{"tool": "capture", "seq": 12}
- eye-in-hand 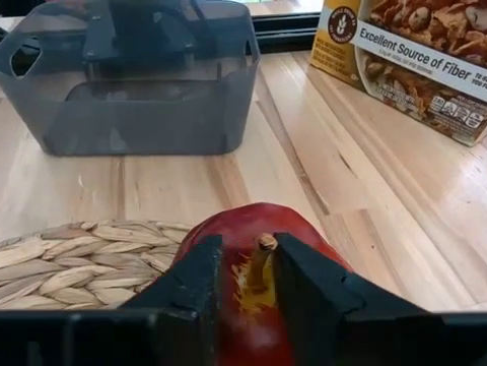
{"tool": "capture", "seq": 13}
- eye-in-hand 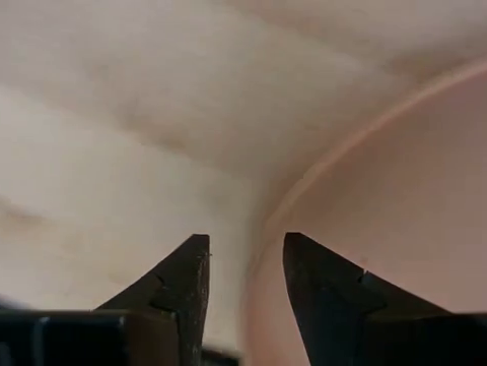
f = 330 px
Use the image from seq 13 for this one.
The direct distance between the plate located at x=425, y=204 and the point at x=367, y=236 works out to 0.020 m.
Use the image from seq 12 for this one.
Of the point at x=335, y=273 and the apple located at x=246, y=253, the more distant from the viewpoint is the apple located at x=246, y=253.
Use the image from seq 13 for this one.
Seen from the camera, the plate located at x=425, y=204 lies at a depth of 0.107 m.
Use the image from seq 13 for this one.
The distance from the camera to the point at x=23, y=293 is 0.142 m.
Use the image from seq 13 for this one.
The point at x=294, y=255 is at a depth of 0.094 m.
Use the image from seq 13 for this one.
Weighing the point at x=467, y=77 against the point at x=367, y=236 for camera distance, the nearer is the point at x=467, y=77.
